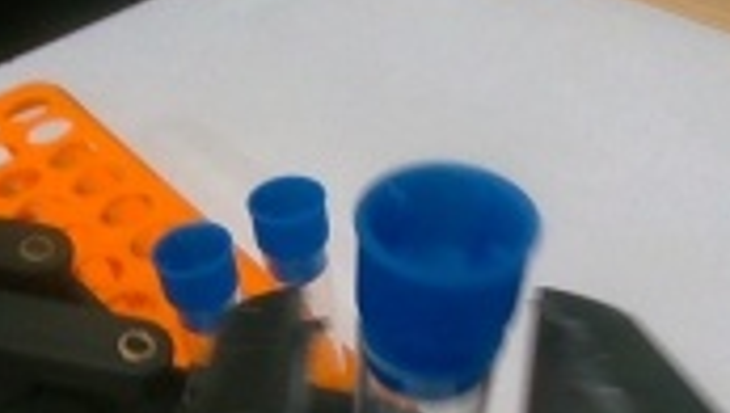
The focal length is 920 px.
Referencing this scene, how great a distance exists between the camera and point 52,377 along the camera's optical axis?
118mm

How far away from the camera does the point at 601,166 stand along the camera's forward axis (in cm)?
37.2

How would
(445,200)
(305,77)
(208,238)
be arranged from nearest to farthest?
(445,200) < (208,238) < (305,77)

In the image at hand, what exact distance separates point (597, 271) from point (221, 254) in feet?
0.604

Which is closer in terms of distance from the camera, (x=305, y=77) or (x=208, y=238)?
(x=208, y=238)

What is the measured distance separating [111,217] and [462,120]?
170 mm

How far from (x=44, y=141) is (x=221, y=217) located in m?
0.075

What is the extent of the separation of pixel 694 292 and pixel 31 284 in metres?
0.243

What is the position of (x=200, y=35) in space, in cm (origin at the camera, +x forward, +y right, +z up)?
(50.4, -8.9, 9.1)

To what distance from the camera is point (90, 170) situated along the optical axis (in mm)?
324

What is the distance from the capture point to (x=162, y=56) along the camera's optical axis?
49.0cm

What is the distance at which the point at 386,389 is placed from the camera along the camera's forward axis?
89mm

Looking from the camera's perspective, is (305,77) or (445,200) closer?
(445,200)

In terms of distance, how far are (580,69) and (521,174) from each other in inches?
3.25

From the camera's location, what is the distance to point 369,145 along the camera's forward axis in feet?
1.320

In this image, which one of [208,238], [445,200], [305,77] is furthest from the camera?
[305,77]

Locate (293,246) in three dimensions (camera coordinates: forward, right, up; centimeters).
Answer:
(18.9, -1.5, -0.9)

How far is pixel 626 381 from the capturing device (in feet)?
0.260

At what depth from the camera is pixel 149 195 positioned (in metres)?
0.307

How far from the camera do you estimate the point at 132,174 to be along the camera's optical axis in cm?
31.7

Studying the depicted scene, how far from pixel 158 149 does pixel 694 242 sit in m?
0.232

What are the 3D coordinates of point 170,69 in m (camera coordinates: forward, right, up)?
(0.478, -0.100, 0.069)
